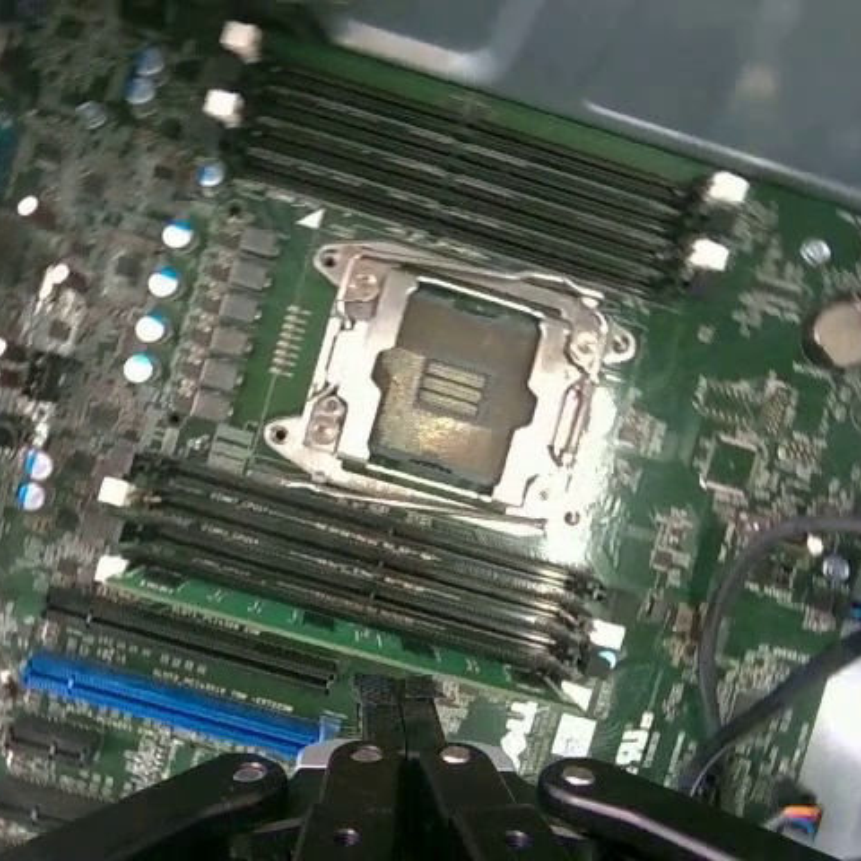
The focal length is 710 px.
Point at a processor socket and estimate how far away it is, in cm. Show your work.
Location: (456, 375)
Edge pixels: (320, 357), (589, 412)
Size in pixels = √((589 − 320)² + (412 − 357)²) = 275 px
Physical size ≈ 8.4 cm
Depth = focal length × physical size / size in pixels = 710 × 8.4 / 275 = 21.7 cm
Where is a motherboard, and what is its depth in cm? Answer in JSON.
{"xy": [372, 366], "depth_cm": 21.5}
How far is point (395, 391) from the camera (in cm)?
21.8
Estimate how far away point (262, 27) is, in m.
0.216
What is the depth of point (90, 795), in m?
0.220
